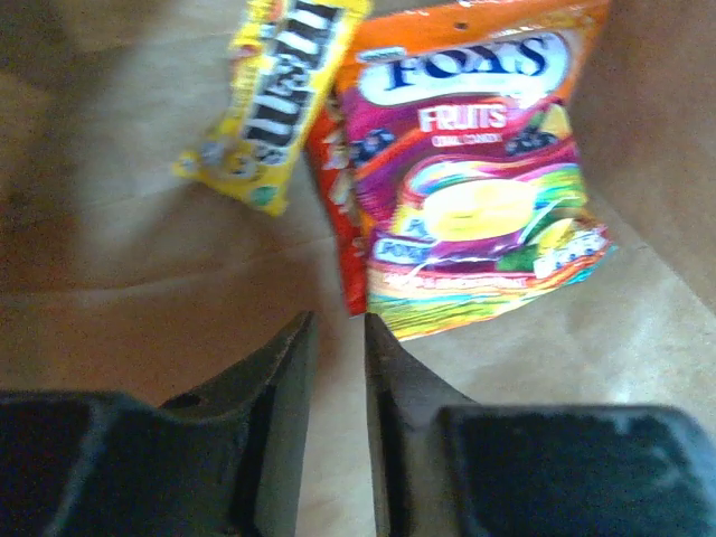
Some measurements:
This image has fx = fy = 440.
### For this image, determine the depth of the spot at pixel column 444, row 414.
~3.5 cm.

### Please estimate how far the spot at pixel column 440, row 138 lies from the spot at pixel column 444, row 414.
~18.8 cm.

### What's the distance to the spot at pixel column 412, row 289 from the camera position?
~21.6 cm.

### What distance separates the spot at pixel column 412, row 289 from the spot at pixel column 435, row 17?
~13.1 cm.

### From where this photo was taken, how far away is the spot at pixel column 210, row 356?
~22.4 cm.

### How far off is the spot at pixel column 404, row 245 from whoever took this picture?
~21.0 cm.

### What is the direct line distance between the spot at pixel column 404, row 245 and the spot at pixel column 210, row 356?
~11.3 cm.

